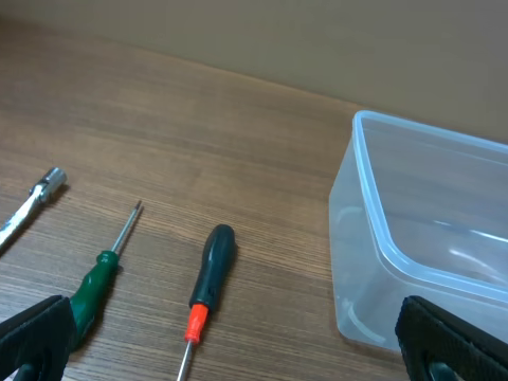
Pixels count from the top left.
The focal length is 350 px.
Q1. If someone meant to list the green-handled screwdriver near <88, 296> and the black-handled screwdriver near <220, 243> from right to left but mistakenly went left to right, which would they name first, the green-handled screwdriver near <88, 296> or the black-handled screwdriver near <220, 243>?
A1. The green-handled screwdriver

Q2. Suppose the image is mirrored across its vertical midline. Is the green-handled screwdriver near <88, 296> then right or left of centre?
A2. Right

